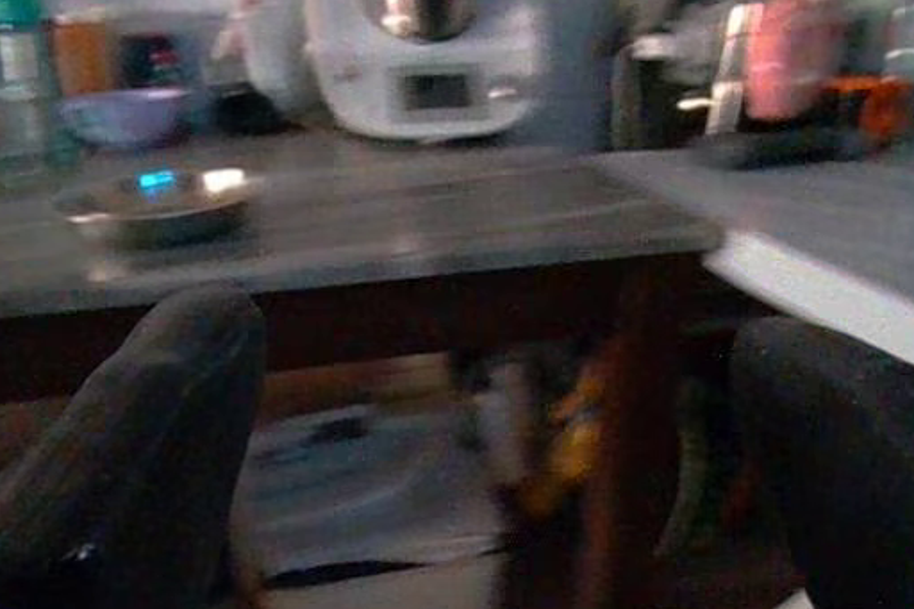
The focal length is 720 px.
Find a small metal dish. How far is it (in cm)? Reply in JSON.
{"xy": [104, 216], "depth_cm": 52.0}
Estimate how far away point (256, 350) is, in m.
0.095
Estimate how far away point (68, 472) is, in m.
0.061
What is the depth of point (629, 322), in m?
0.590
